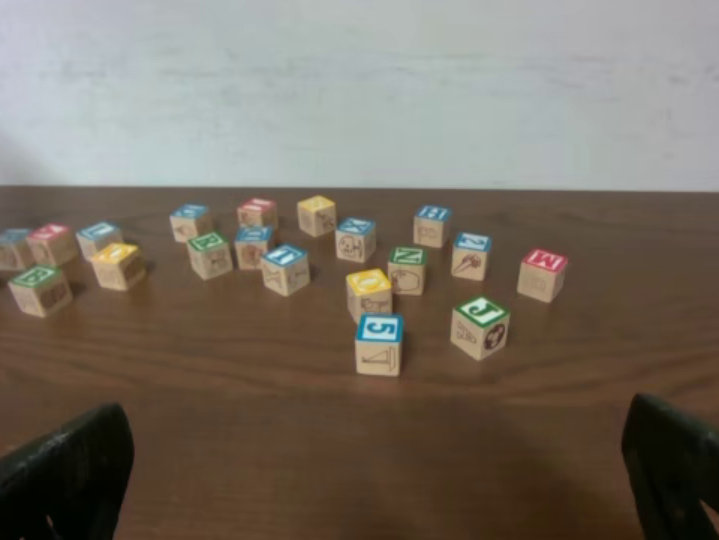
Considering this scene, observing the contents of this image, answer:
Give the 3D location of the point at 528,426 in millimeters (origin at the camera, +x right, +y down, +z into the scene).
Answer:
(104, 97, 299)

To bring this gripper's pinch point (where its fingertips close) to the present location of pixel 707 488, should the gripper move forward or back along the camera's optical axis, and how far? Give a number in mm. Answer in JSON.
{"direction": "back", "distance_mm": 25}

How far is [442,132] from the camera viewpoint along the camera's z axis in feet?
1.886

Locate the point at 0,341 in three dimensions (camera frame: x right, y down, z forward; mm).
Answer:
(-282, 56, 385)

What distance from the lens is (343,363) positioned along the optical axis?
35.1 centimetres

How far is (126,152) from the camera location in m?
0.627

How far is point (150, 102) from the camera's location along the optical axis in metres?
0.590

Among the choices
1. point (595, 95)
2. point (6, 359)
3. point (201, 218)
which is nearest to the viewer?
point (6, 359)

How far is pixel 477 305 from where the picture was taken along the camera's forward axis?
1.166ft

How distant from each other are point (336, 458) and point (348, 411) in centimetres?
3.5

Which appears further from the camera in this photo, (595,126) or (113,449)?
(595,126)

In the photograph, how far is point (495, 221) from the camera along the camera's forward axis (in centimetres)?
53.4

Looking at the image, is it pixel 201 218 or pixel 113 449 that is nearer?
pixel 113 449

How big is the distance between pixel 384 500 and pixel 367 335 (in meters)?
0.105

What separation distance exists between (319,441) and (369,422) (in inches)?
1.31

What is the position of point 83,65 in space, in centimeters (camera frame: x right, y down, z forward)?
(-32.6, -24.2, 57.5)

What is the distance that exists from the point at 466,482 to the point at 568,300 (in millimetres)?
202

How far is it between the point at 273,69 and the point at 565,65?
0.326 m

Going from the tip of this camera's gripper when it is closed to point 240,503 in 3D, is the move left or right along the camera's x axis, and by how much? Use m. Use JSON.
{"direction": "left", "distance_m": 0.065}

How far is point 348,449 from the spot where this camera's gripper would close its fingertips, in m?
0.207

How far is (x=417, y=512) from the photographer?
0.254 metres

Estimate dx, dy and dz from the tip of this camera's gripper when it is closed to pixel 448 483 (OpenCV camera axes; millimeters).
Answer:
(48, 84, 173)

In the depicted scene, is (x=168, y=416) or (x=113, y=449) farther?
(x=168, y=416)

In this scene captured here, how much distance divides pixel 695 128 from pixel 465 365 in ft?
1.425

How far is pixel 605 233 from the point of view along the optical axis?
503 mm

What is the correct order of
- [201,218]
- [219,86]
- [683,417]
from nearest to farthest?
1. [683,417]
2. [201,218]
3. [219,86]

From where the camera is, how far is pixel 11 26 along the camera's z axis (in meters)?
0.561
